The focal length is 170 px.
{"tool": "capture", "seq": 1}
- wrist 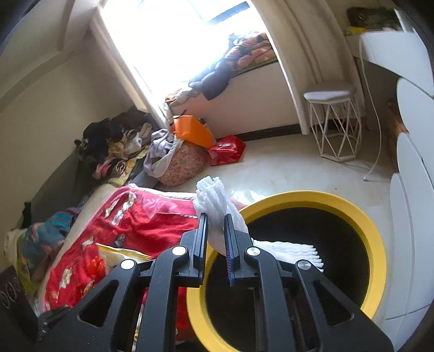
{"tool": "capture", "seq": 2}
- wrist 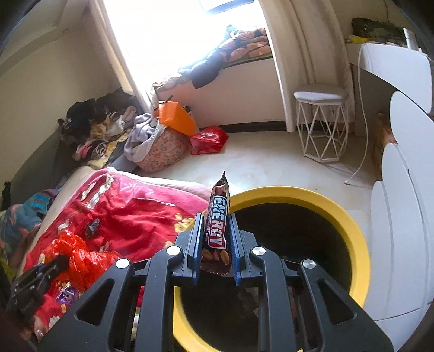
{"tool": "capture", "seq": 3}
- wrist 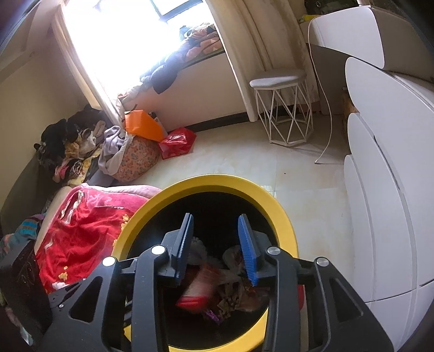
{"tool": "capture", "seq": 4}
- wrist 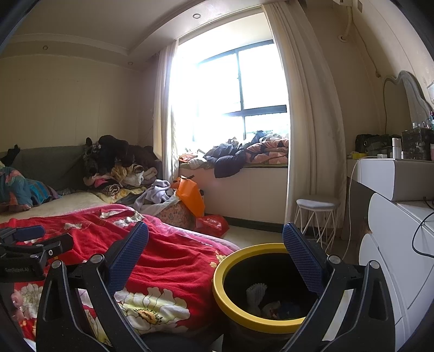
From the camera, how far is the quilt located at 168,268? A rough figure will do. Around 0.3 meters.
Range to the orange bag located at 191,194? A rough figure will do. Estimated at 1.7 meters.
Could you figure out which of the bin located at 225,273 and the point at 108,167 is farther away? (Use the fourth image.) The point at 108,167, it's more distant.
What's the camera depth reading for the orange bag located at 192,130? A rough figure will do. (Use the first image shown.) 1.5 meters or so.
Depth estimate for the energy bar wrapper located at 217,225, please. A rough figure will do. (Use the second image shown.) The energy bar wrapper located at 217,225 sits about 0.1 meters away.
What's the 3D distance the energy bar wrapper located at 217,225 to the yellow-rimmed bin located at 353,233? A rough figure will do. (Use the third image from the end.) Around 0.2 meters, point to point.
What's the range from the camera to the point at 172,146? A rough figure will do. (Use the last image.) The depth is 2.1 meters.
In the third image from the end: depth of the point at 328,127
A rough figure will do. Around 0.7 meters.
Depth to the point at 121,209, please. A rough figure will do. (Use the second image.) 0.3 meters from the camera.
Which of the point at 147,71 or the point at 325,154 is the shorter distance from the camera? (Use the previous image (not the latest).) The point at 325,154, it seems.
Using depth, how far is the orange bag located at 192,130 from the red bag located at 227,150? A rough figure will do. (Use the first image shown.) Best guess: 0.4 meters.
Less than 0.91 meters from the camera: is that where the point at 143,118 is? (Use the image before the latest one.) no
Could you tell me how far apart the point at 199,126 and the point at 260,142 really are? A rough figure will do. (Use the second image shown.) Just about 0.7 meters.
